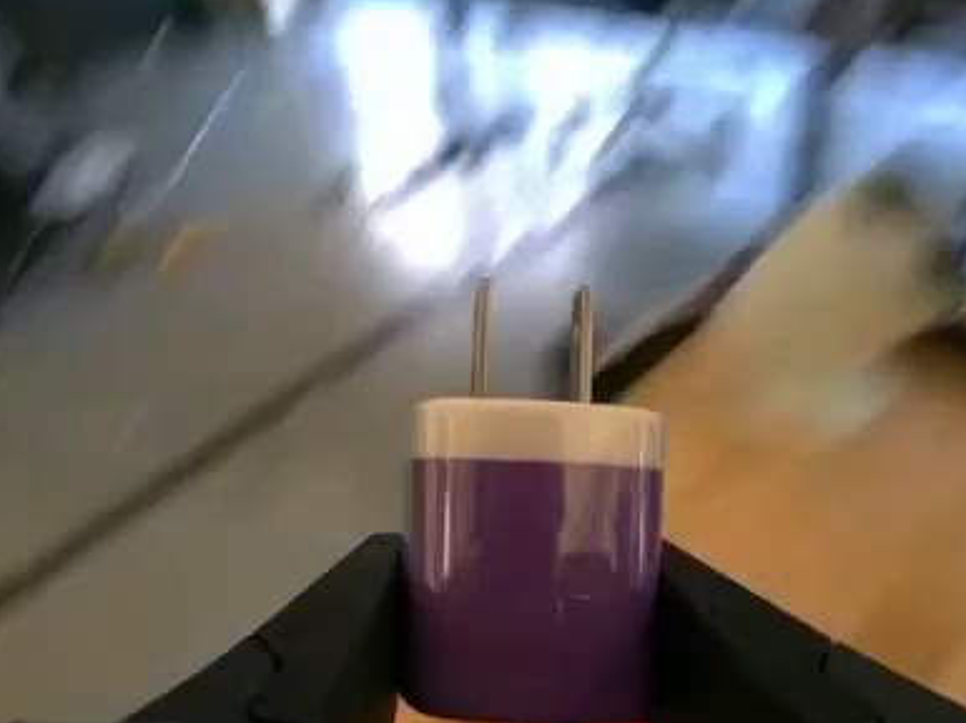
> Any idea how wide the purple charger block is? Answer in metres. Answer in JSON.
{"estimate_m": 0.027}
